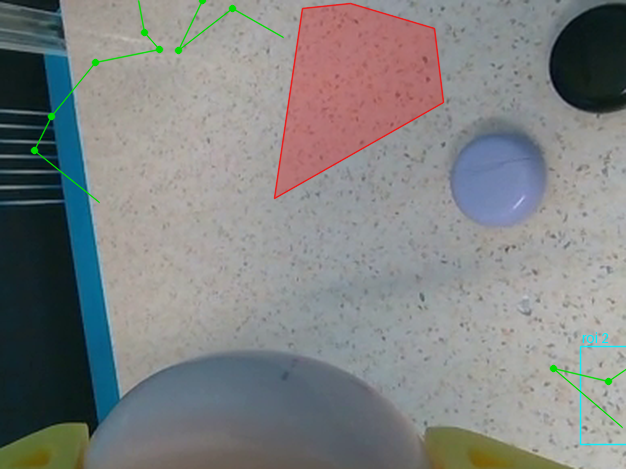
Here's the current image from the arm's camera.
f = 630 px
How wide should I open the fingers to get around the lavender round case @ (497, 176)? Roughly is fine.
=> Best guess: 48 mm.
